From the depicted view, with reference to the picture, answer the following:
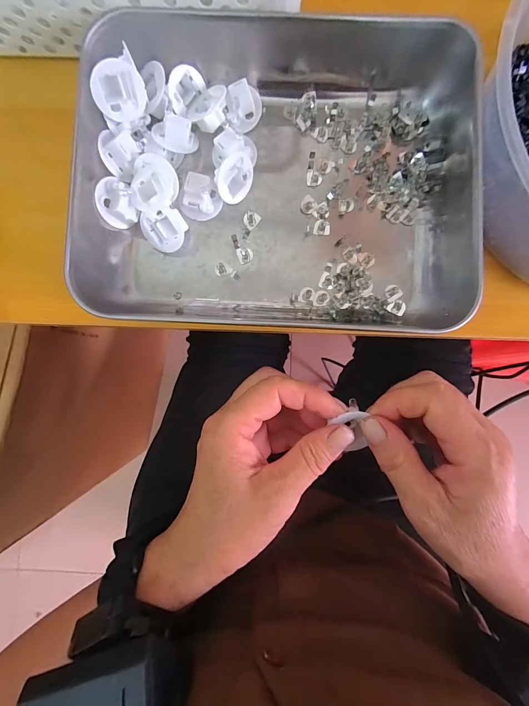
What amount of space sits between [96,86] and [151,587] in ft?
0.958

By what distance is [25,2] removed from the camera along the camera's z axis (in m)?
0.201

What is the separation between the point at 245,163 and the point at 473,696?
31.6 cm

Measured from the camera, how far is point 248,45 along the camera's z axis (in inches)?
9.16

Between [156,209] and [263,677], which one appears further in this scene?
[156,209]

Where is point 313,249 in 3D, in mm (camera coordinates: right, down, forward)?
(37, -77, 241)

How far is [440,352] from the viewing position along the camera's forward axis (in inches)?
14.98

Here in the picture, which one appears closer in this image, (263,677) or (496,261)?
(263,677)

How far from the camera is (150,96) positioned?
23.0 cm

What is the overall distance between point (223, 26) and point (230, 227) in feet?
0.437

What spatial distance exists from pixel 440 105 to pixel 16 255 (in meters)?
0.331

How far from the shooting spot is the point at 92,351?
42.1 cm

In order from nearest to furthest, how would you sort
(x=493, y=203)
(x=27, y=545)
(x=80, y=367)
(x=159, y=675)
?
1. (x=159, y=675)
2. (x=493, y=203)
3. (x=80, y=367)
4. (x=27, y=545)

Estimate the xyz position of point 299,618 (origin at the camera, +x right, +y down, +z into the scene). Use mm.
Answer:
(19, 145, 177)

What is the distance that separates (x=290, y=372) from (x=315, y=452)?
1.848 feet

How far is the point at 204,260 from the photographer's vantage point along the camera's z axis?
9.46 inches

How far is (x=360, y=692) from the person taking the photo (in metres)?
0.134

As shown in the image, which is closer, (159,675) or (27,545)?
(159,675)

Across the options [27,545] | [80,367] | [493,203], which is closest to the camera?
[493,203]

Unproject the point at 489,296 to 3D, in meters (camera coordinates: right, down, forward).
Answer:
(0.168, -0.042, 0.240)

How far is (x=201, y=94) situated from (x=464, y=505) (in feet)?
1.026

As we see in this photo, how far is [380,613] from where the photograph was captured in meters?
0.189

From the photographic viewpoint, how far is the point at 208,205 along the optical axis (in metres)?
0.237
